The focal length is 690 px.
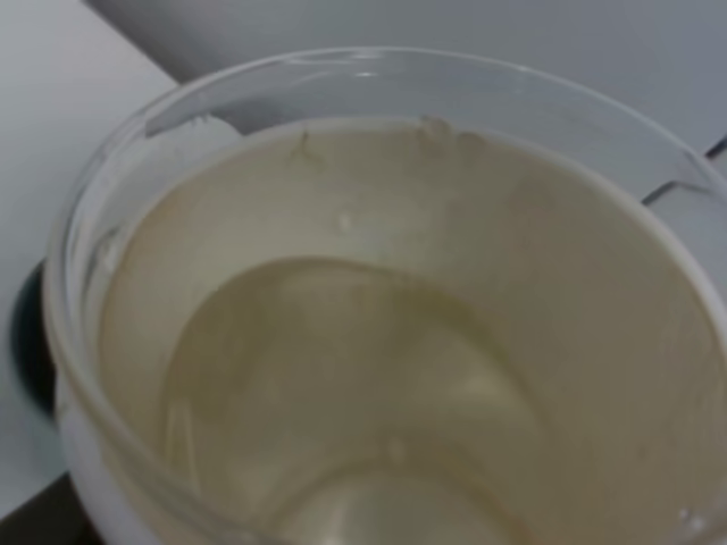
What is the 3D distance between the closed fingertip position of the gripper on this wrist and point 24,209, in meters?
0.256

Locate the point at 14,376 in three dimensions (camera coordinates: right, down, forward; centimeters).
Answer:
(-14.0, 4.1, 27.9)

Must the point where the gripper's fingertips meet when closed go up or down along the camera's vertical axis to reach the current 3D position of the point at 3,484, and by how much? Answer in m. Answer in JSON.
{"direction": "down", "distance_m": 0.048}

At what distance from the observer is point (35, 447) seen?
0.269m

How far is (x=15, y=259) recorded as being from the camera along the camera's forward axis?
0.301 metres

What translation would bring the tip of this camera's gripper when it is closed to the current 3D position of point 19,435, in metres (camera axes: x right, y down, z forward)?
(-0.135, 0.032, 0.148)

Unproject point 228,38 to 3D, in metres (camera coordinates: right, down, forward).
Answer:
(-0.075, -0.130, 0.383)

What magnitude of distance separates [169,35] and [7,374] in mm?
220

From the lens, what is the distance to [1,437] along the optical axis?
0.871 ft

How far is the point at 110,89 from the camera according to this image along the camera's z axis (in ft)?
1.202

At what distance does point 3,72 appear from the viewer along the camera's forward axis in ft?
1.129

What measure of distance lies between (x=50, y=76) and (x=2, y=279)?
11.8cm

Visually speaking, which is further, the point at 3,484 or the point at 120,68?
the point at 120,68

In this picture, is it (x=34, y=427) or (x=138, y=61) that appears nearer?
(x=34, y=427)

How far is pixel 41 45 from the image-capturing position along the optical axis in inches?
14.18

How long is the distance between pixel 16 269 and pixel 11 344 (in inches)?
1.35

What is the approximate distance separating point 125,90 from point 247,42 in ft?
0.228

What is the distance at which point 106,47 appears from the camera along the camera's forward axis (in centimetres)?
37.8

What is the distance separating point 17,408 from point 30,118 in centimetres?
14.5

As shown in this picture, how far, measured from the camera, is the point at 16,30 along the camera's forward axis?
14.11 inches

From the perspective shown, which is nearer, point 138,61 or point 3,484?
point 3,484

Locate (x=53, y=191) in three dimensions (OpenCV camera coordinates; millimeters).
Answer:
(-145, -38, 324)

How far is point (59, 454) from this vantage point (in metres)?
0.272

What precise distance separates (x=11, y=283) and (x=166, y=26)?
7.28 inches
